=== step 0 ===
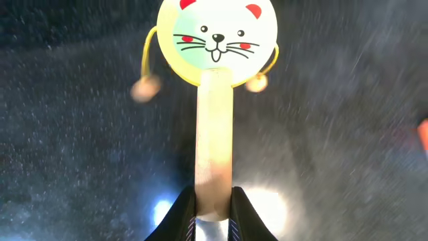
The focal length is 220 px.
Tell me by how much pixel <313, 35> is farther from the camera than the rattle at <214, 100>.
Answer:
9.8 centimetres.
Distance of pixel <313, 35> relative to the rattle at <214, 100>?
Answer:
14.7 centimetres.
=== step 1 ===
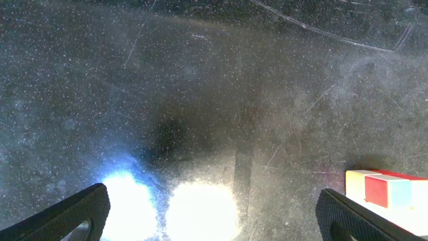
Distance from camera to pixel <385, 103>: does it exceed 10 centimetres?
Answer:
Yes.
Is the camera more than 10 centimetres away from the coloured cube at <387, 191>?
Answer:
Yes.
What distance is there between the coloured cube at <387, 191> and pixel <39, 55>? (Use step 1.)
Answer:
33.3 centimetres.
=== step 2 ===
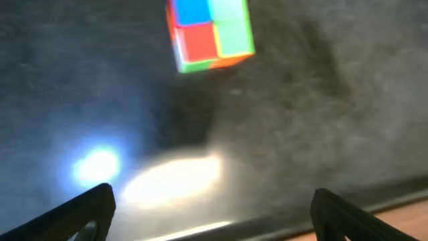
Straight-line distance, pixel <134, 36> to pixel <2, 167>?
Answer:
14.4 centimetres.
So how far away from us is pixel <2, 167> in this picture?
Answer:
16.8 centimetres.
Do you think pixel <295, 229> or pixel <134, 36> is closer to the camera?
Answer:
Pixel <134, 36>.
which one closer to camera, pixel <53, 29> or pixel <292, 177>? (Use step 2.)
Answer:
Pixel <53, 29>.
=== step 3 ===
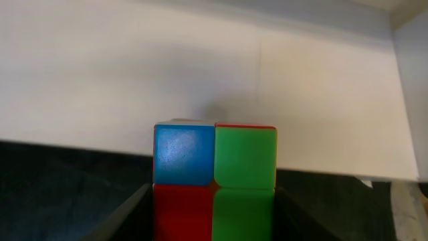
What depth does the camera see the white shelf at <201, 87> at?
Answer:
22.3 centimetres.
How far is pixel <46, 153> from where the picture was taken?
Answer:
23.2 centimetres.
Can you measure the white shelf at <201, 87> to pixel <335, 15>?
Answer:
21.7 centimetres.
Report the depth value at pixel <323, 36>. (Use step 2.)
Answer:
18.9 centimetres.
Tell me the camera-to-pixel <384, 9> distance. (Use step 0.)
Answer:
19.3 centimetres.
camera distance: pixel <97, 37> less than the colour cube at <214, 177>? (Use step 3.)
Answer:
No.
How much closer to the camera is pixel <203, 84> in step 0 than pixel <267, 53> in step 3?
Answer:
15.9 centimetres.
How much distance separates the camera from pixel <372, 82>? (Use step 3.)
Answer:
28.1 centimetres.
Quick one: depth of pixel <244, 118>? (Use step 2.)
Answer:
18.8 centimetres.
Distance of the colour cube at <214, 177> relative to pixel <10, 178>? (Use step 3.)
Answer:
25.8 centimetres.
